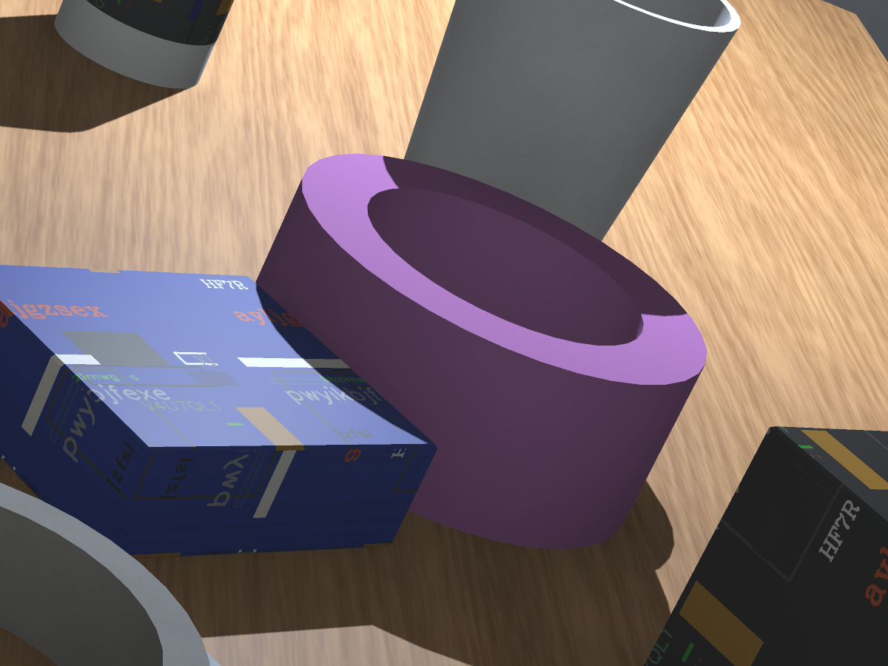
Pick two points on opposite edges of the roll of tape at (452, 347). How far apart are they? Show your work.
Actual size ≈ 10.9 cm
Endpoints: (269, 253), (658, 453)
Size in the image = √((658 - 269)² + (453 - 253)²) = 437 px
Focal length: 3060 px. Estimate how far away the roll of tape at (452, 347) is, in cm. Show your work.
Distance from the camera = focal length × actual size / size in the image = 3060 × 10.9 / 437 = 76.3 cm
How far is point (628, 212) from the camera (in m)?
1.01
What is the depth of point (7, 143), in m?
0.83
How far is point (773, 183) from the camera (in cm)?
111.8
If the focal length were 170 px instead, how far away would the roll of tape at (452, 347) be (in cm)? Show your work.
Distance from the camera = focal length × actual size / size in the image = 170 × 10.9 / 437 = 4.2 cm
